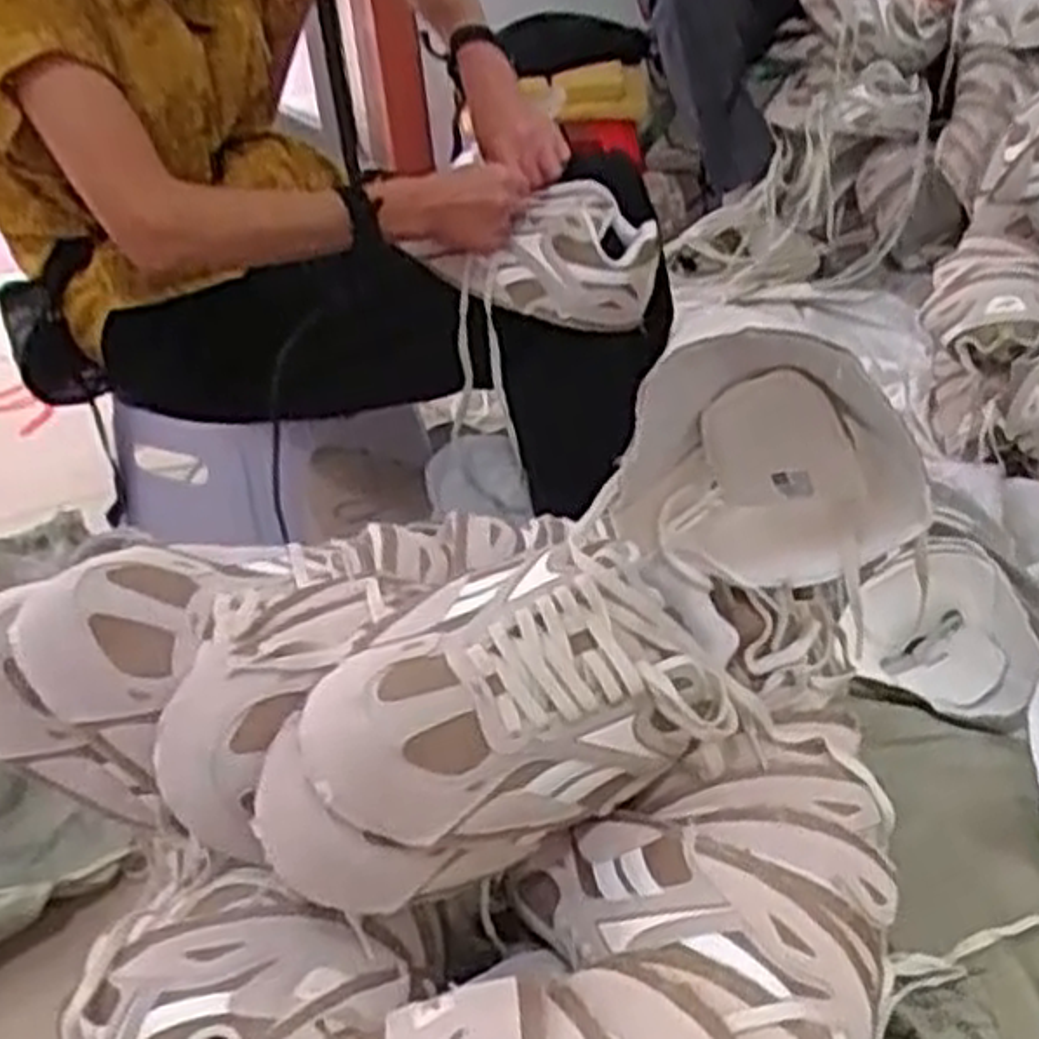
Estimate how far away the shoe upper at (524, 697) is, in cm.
63.4
